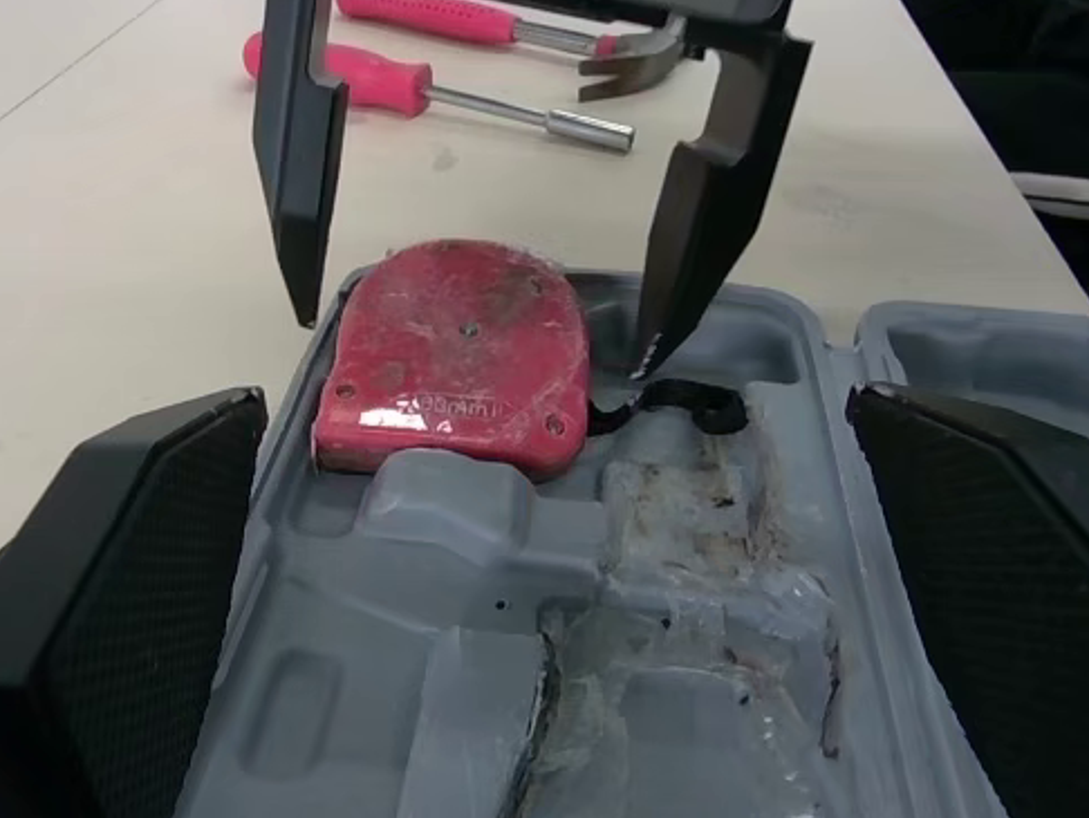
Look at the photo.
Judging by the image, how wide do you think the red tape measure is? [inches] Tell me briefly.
Around 2.2 inches, I'd say.
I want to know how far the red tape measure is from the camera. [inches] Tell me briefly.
It's 7.8 inches away.
